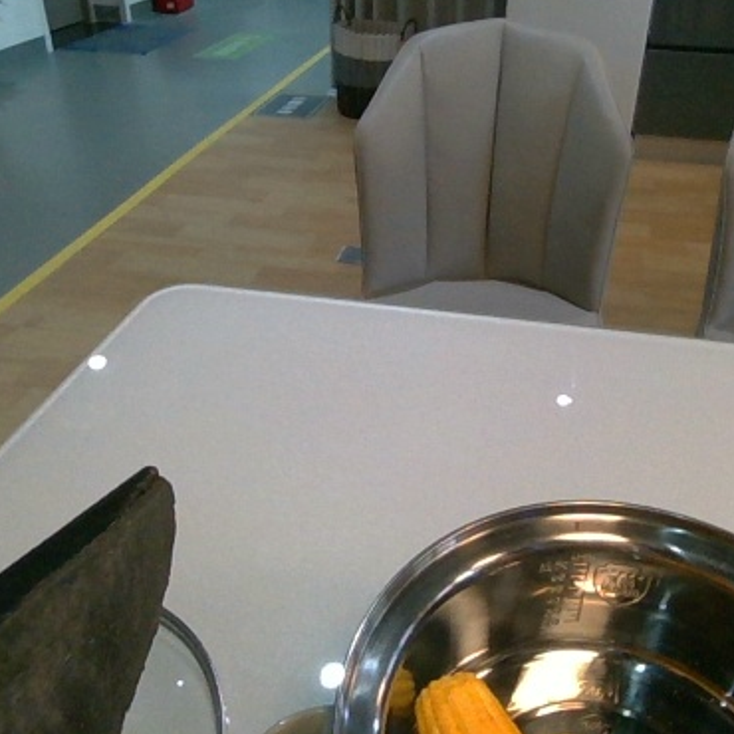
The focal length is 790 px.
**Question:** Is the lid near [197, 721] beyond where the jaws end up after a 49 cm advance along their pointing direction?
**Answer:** No

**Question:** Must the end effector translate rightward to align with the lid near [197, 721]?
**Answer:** No

